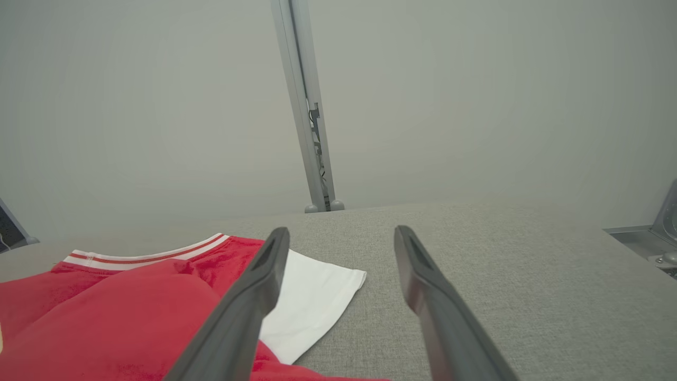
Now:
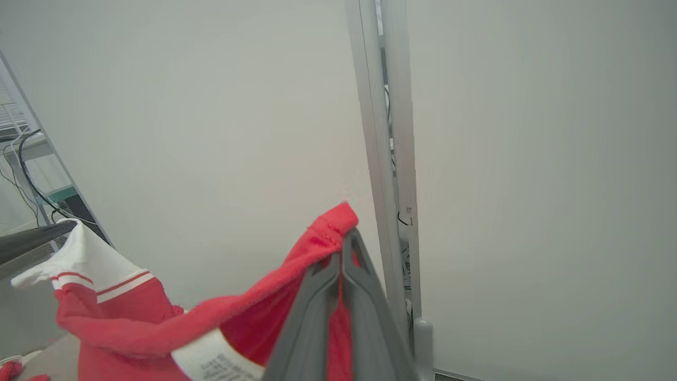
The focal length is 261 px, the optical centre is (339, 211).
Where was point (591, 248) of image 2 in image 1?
[401, 109]
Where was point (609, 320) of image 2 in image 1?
[420, 158]
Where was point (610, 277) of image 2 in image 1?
[413, 127]
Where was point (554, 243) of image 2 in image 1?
[382, 109]
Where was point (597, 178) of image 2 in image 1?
[395, 62]
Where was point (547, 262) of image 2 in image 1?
[382, 123]
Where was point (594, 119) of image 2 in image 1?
[387, 26]
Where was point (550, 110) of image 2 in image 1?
[365, 21]
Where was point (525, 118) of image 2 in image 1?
[354, 26]
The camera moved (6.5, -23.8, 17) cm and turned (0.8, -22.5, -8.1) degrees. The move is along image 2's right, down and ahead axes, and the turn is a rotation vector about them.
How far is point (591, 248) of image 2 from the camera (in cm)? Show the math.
Match in image 1: (401, 109)
Lens distortion: too large to triangulate
Estimated depth ≈ 32.9 cm
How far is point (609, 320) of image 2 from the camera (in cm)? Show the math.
Match in image 1: (420, 158)
Lens distortion: too large to triangulate
Estimated depth ≈ 36.0 cm
